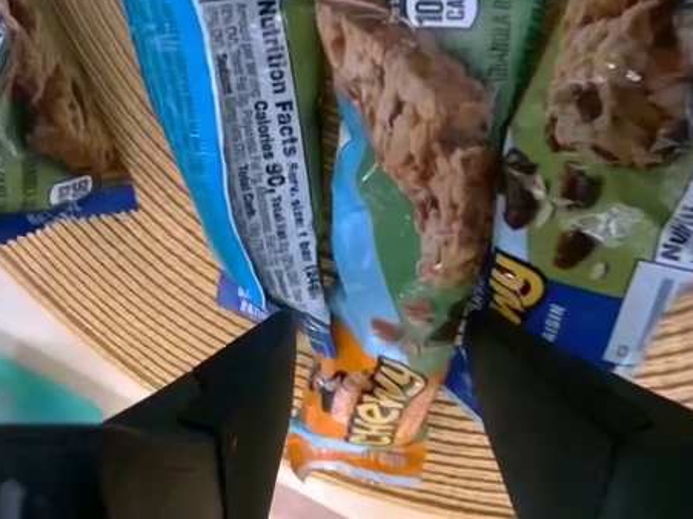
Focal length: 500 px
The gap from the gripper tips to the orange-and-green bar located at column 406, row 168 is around 0.039 m.
